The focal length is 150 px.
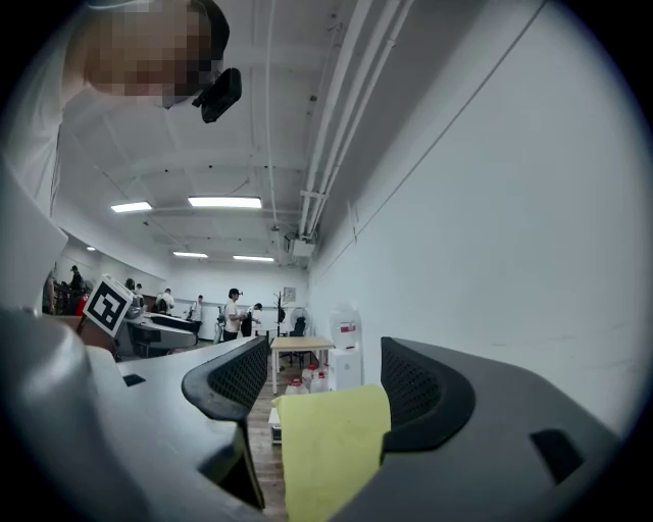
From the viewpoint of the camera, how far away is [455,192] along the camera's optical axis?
1.762 feet

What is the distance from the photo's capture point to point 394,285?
38.77 inches

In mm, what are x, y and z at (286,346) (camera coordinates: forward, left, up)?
(2021, 576, -1214)

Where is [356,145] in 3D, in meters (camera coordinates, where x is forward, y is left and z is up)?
(1.633, -0.376, 1.450)

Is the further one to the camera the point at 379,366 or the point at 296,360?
the point at 296,360

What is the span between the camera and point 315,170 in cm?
142.9

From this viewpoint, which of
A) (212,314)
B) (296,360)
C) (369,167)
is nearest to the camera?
(369,167)

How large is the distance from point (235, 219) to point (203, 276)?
3.104 metres

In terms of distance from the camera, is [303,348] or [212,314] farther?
[212,314]

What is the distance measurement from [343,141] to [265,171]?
155.8cm

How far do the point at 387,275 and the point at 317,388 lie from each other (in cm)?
137.9

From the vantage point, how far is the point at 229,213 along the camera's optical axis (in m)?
2.976

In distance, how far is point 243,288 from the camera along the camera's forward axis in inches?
192.99

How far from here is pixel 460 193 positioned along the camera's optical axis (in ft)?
1.684

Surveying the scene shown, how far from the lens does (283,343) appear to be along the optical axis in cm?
227.7

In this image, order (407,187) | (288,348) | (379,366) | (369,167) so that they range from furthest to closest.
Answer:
(288,348), (369,167), (379,366), (407,187)

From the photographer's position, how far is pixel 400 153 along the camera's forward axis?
88.6 cm

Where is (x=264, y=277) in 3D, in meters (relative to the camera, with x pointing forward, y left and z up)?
(5.189, 2.160, -0.564)

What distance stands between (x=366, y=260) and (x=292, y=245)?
240.0cm

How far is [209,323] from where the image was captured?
4.259m

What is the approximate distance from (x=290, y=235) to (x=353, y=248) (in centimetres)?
191.9

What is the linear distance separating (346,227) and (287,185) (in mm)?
1441
